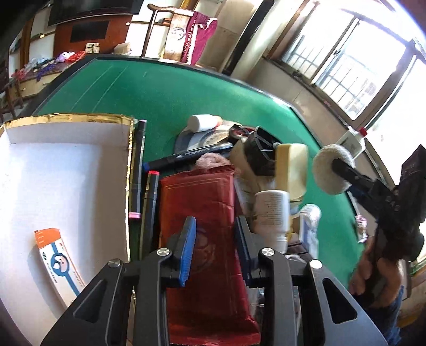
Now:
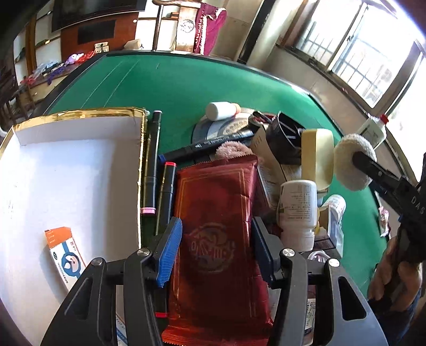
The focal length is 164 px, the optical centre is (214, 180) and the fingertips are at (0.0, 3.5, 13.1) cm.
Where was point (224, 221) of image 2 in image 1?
[204, 226]
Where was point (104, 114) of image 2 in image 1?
[93, 119]
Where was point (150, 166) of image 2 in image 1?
[135, 173]
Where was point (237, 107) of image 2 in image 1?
[219, 120]
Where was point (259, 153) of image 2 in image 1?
[237, 164]
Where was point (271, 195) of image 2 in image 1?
[246, 203]
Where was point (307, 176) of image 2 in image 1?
[280, 186]
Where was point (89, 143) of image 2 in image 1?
[77, 146]
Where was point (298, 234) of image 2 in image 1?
[270, 238]
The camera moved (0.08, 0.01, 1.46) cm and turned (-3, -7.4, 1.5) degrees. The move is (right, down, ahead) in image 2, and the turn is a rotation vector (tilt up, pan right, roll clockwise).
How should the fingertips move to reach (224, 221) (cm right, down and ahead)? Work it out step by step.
In image 1: (204, 226)
Lens distortion: small
Without the rotation = (204, 226) rotated by (3, 7.4, -1.5) degrees = (226, 217)
Disparity in y = 217 - 221 = -4 px, too small to triangulate
Depth by eye ≈ 10.8 cm
Right of the camera = (x - centre x) * depth / focal length = (224 - 214) * 10.8 / 164 = 0.7 cm
Down from the camera = (y - centre y) * depth / focal length = (221 - 180) * 10.8 / 164 = 2.7 cm
From the fingertips = (right, down, depth) - fingertips = (0.7, 2.7, 10.8) - (0.0, 3.5, 13.1) = (0.7, -0.8, -2.3) cm
Between the fingers? maybe
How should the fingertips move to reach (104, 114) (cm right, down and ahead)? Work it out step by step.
In image 1: (93, 119)
Lens distortion: too large to triangulate
Depth by eye ≈ 14.3 cm
Right of the camera ≈ -12.4 cm
Down from the camera ≈ -7.6 cm
From the fingertips = (right, down, depth) - fingertips = (-12.4, -7.6, 14.3) - (0.0, 3.5, 13.1) = (-12.4, -11.1, 1.2) cm
Between the fingers? no
